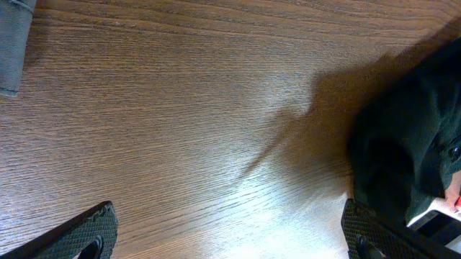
left or right of the gripper, the black garment at <405, 141>?
Answer: right
If we only count the gripper's forward direction, how far is the black garment at <405, 141> from the fingertips? (Unit: m) Just the number.
Answer: 0.129
